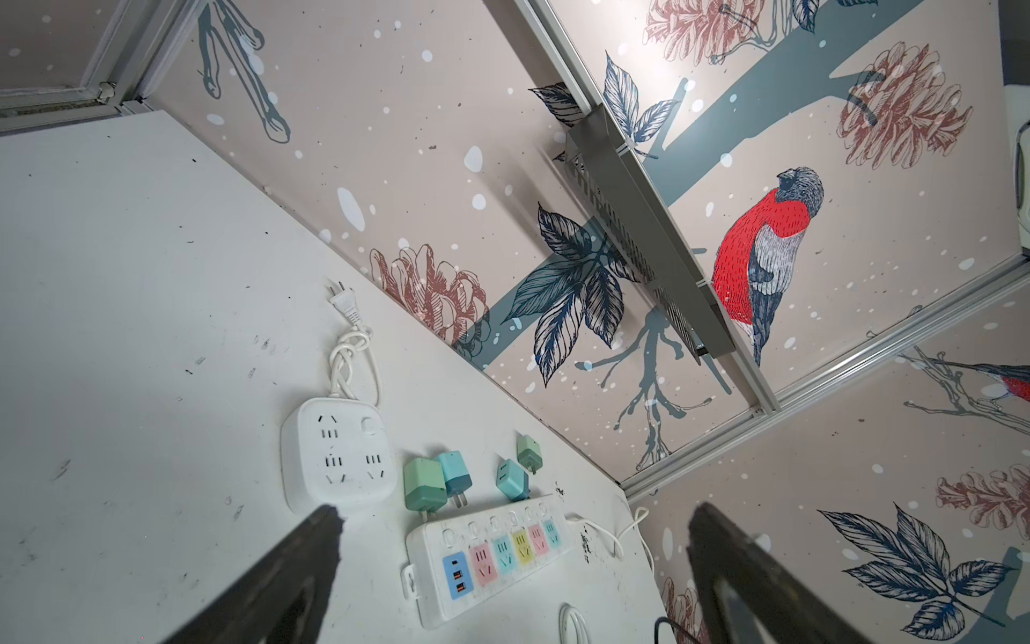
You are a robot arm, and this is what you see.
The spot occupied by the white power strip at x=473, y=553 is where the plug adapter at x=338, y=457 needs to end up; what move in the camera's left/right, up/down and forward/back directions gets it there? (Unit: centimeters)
Right 11.6 cm, down 11.8 cm, forward 6.0 cm.
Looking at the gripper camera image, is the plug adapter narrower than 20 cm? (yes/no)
Yes.
